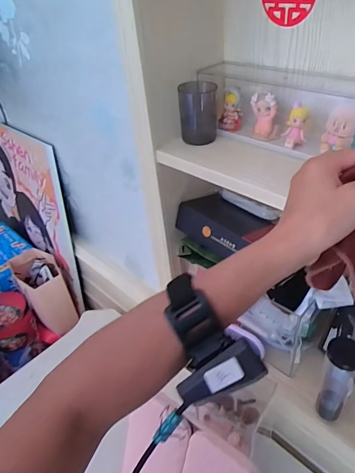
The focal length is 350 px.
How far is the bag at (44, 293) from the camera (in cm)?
112.2
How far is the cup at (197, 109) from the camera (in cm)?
61.2
